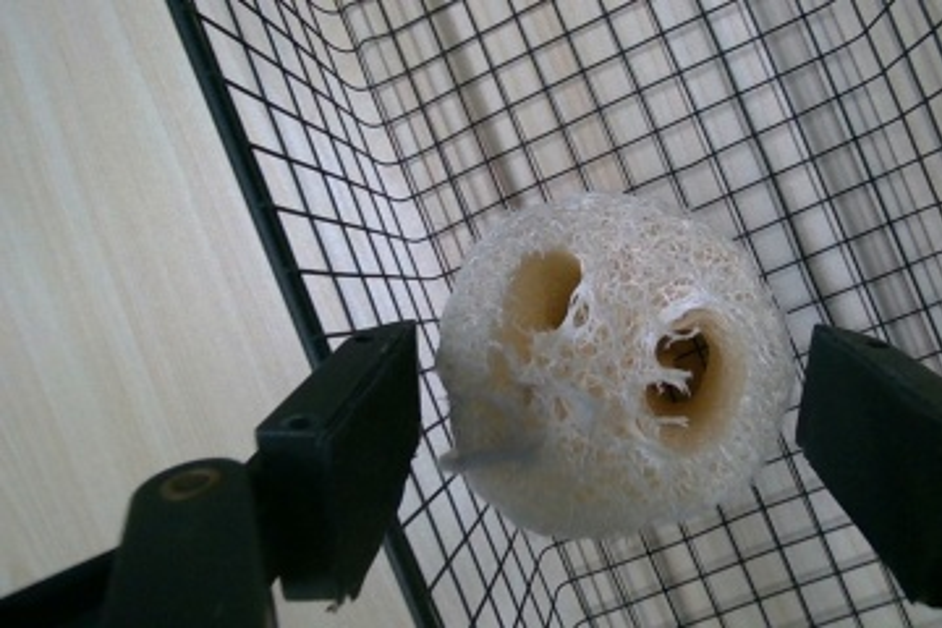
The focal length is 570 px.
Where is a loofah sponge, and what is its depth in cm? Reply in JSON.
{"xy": [613, 357], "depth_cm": 9.6}
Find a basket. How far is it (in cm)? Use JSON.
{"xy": [872, 132], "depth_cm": 16.3}
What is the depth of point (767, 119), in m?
0.167
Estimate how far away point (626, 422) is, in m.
0.094
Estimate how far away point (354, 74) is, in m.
0.183
